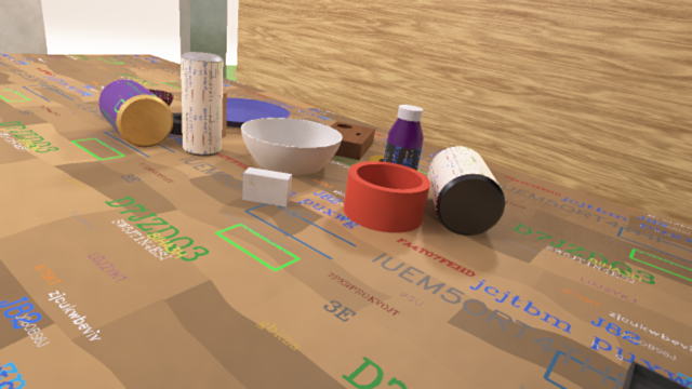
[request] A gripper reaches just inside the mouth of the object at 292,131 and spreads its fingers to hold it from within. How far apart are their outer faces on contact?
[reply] 5 inches
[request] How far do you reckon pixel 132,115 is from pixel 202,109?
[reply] 4 inches
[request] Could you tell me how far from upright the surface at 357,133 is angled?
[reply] 90°
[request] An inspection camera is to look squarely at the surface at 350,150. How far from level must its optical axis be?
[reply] 0°
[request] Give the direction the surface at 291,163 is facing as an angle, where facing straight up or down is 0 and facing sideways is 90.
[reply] 61°
